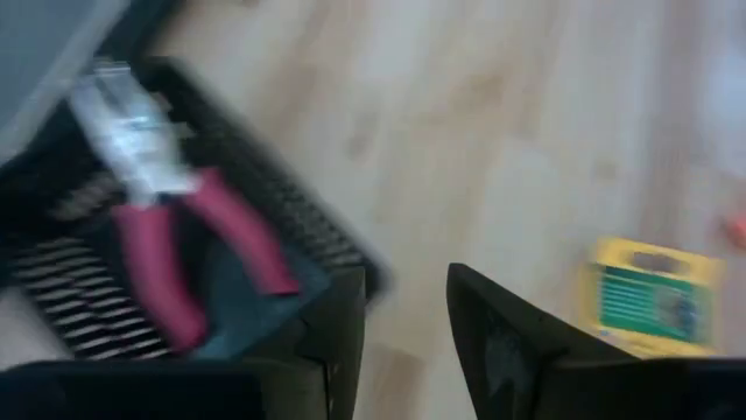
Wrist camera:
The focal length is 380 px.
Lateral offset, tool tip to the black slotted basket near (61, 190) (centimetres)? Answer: Left: 17.0 cm.
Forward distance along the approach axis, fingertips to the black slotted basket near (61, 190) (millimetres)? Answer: 85 mm.
